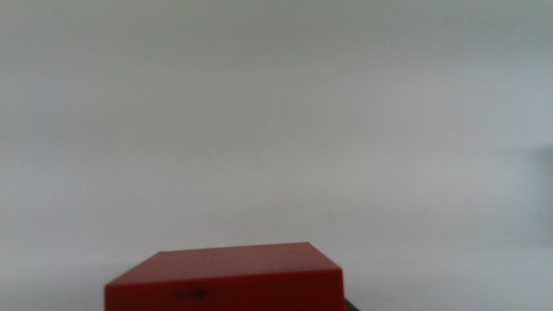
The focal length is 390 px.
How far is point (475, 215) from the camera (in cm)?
16.3
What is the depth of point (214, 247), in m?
0.155
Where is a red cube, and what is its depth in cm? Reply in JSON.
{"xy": [224, 276], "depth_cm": 8.7}
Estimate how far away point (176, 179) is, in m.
0.156
